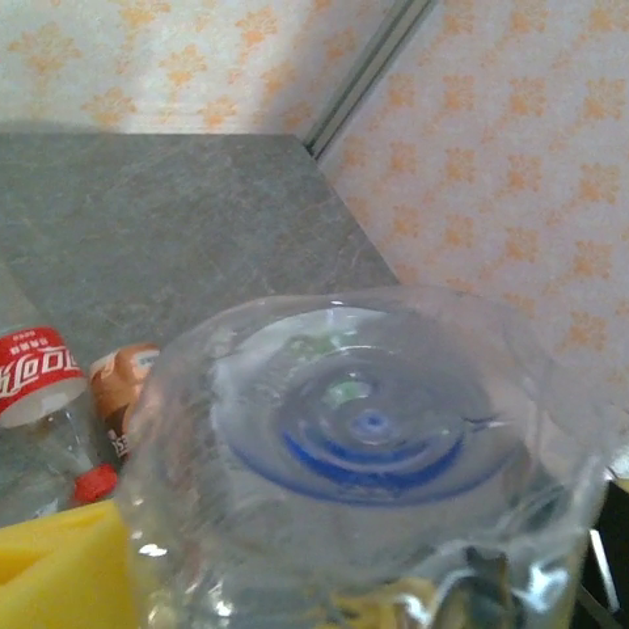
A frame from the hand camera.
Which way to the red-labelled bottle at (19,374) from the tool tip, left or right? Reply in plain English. Relative to my fingers, the red-labelled bottle at (19,374) is on my left.
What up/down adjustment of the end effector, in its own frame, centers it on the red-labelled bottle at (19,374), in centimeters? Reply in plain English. The up/down move of the end effector in its own frame that lines it up with the red-labelled bottle at (19,374) is 11.4 cm down.
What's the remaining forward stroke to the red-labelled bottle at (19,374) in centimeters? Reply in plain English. Only counting the approach direction, the red-labelled bottle at (19,374) is forward of the fingertip plane by 22.1 cm.
